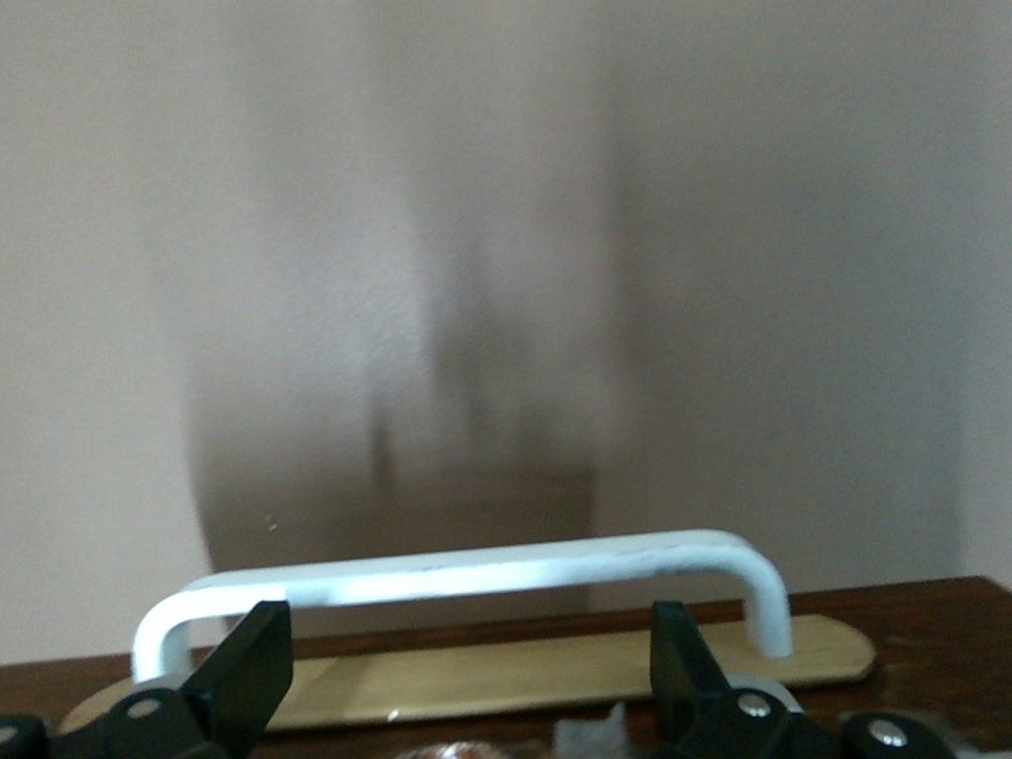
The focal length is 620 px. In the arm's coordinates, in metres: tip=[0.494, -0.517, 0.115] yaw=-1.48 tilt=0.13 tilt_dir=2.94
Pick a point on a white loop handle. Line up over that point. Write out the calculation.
White loop handle: pixel (598, 560)
Where the gripper would land: (498, 465)
Gap right in the image ≈ 0.034 m
Gap up in the image ≈ 0.015 m, ignoring height (the point only appears below the landing spot because of the viewpoint)
Image right, in the arm's axes = (cos(yaw), sin(yaw)) = (cos(-1.48), sin(-1.48)) = (0.091, -0.996)
Image up, in the arm's axes = (-sin(yaw), cos(yaw)) = (0.996, 0.091)
Move = gap right * image right + gap up * image up = 0.034 * (0.091, -0.996) + 0.015 * (0.996, 0.091) = (0.018, -0.032) m
New position = tip + move = (0.494, -0.517) + (0.018, -0.032) = (0.512, -0.549) m
Length of the move = sqrt(0.018^2 + (-0.032)^2) = 0.037 m
Lined up to begin with (within 0.02 m)? 0.037 >= 0.02, so no
